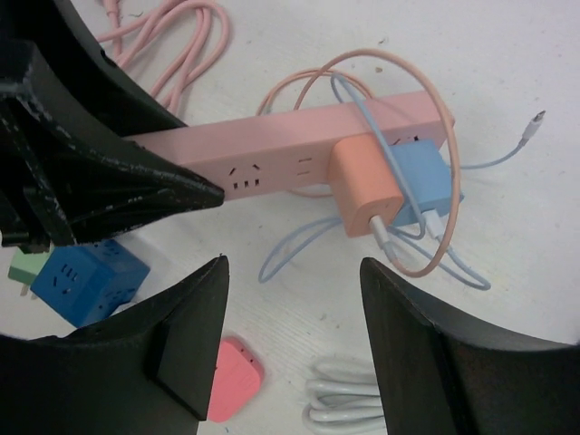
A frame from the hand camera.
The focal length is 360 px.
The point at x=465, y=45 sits 32 cm from the camera.
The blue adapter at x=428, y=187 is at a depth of 20 cm.
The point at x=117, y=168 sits 14 cm from the camera.
